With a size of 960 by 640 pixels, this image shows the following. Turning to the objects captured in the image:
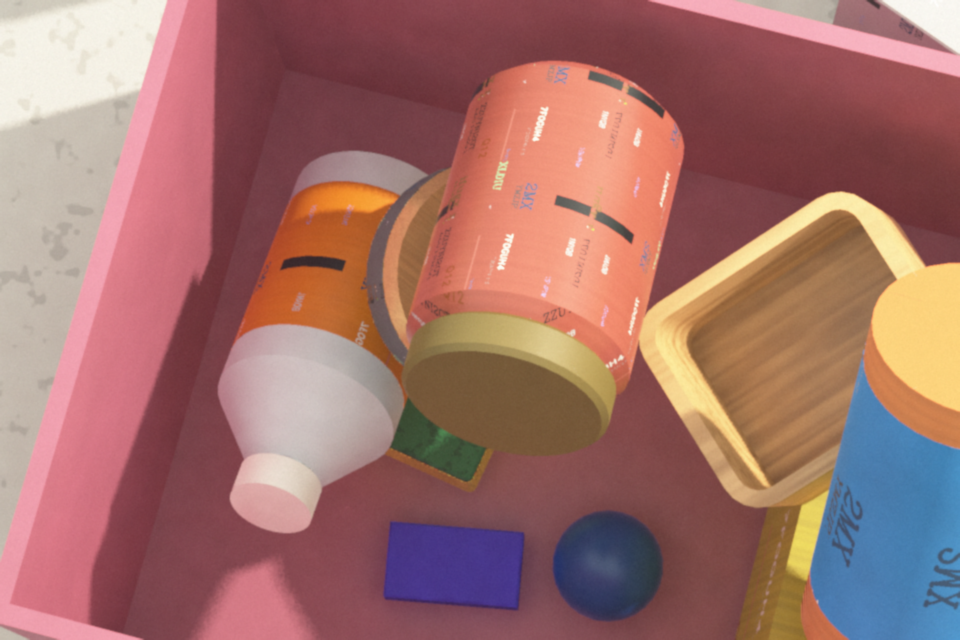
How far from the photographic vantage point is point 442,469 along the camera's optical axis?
1.149 meters

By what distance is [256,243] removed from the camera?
3.956 feet

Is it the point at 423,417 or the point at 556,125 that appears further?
the point at 423,417

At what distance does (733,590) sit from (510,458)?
10.2 cm

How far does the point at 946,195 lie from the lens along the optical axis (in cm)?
113.6

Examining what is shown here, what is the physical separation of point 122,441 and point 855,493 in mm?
281

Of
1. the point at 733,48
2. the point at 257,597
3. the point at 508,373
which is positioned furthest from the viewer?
the point at 257,597

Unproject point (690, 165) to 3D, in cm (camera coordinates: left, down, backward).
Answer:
(-8.4, -6.2, -119.6)

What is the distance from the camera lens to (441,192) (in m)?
1.049

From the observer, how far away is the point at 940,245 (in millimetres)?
1195

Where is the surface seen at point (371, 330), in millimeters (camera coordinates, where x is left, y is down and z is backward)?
(39, 4, -1073)

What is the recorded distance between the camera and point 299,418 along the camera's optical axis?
1.058 metres

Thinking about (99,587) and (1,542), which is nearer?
(99,587)

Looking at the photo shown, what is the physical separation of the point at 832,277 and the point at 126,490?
27.2 cm

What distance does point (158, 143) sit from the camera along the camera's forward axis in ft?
3.317

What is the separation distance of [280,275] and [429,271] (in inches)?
4.97

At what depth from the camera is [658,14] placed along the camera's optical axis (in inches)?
39.61
